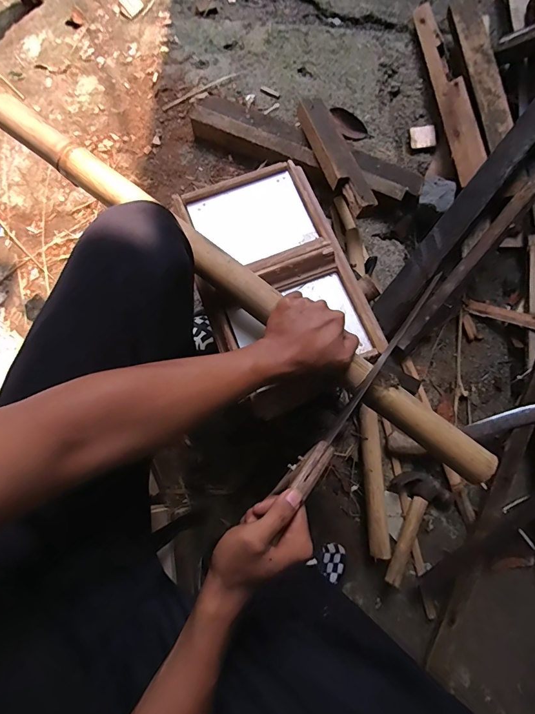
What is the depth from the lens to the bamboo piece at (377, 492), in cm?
75.4
